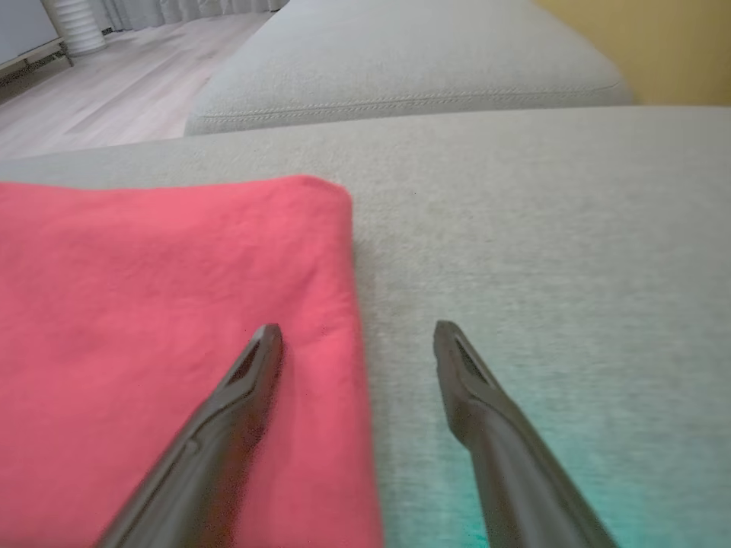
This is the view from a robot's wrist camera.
Operator: In this picture, how far from the camera is pixel (21, 169), in cm? Answer in JSON.
Robot: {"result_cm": 26.5}
Operator: For this image, determine the depth of pixel (218, 527). Use cm. Answer in JSON.
Robot: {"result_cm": 6.1}
Operator: What's the z-distance of pixel (531, 205) from the camera, in cm? Answer in JSON.
Robot: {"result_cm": 17.5}
Operator: Would pixel (667, 132) be farther from the viewpoint than pixel (197, 245)? Answer in JSON.
Robot: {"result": true}
Operator: I want to know how far pixel (407, 431) is from the camera. Use cm. Answer in JSON.
Robot: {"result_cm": 9.9}
Operator: Looking at this photo, what's the depth of pixel (228, 27), in cm? Answer in JSON.
Robot: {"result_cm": 269.4}
